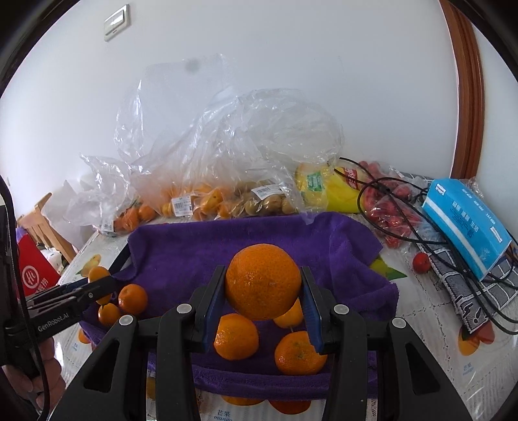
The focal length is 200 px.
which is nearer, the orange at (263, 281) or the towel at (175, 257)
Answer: orange
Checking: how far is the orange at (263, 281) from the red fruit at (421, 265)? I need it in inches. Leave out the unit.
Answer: 8.6
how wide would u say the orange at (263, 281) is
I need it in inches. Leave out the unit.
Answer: 1.6
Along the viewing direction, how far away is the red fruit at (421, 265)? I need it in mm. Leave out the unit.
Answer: 185
